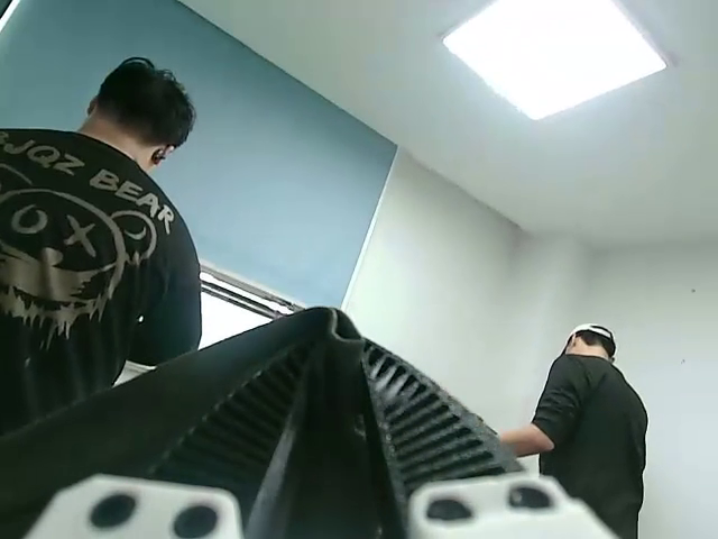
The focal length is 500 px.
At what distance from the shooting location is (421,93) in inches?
106.69

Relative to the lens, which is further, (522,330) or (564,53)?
(522,330)

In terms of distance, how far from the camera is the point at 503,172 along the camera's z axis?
318.6 centimetres

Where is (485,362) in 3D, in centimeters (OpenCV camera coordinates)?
(83.0, 66.4, 364.6)

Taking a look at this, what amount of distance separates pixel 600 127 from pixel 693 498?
192.1cm

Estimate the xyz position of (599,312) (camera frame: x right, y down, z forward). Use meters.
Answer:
(1.536, 0.286, 3.396)

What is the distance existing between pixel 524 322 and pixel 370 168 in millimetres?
1539

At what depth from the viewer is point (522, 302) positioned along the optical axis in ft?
12.058

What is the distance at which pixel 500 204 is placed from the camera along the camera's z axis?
353.8cm

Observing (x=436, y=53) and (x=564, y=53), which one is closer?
(x=564, y=53)

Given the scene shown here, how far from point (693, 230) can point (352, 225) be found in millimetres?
2093

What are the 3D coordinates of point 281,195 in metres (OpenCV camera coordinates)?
(-0.504, -0.419, 2.867)

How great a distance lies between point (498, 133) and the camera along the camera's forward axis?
9.278ft

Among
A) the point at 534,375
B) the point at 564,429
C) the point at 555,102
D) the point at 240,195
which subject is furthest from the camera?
the point at 534,375

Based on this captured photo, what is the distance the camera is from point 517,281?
3.784 m

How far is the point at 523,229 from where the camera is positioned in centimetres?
383.0

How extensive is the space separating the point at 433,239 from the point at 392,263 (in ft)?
1.241

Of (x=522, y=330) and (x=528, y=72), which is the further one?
(x=522, y=330)

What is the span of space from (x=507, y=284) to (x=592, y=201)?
2.954 ft

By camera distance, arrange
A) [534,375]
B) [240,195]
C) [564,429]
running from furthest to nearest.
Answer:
1. [534,375]
2. [240,195]
3. [564,429]

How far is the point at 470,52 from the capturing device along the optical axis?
81.41 inches

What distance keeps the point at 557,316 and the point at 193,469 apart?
365.0 cm

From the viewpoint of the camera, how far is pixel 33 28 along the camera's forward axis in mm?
2231
